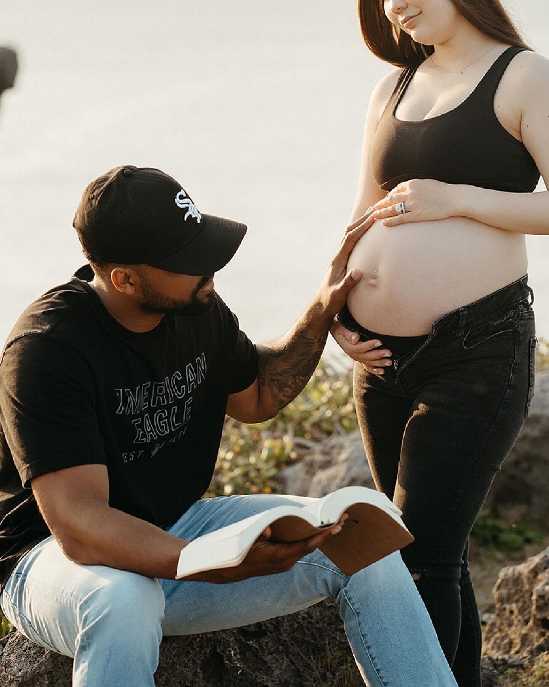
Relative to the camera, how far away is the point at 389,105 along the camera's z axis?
277 cm

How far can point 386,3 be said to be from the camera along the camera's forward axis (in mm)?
2701

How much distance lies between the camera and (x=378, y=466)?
274 cm

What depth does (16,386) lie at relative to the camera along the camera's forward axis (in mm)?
2309

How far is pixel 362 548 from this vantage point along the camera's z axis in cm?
220

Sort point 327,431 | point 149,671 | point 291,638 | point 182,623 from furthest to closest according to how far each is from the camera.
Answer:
point 327,431
point 291,638
point 182,623
point 149,671

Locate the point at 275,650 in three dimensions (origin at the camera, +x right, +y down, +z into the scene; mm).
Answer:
(4, 967, 2834)

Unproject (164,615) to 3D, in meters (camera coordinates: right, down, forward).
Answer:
(-0.29, 0.71, 2.36)

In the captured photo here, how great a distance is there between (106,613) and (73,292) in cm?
90

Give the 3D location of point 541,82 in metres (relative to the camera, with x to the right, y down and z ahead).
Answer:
(0.72, -0.70, 2.44)

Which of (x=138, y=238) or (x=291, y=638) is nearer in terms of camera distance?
(x=138, y=238)

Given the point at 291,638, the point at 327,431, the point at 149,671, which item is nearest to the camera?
the point at 149,671

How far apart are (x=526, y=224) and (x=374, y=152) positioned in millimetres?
525

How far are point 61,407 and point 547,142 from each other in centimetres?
147

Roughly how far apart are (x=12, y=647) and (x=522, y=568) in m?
1.97

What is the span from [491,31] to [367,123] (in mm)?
463

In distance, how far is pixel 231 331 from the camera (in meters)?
2.90

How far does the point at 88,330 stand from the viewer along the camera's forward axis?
2.47 metres

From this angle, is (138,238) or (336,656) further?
(336,656)

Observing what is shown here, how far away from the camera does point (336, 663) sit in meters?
2.88

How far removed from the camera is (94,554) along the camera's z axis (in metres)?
2.18

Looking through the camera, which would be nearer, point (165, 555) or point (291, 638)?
point (165, 555)

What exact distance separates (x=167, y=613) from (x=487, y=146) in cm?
155
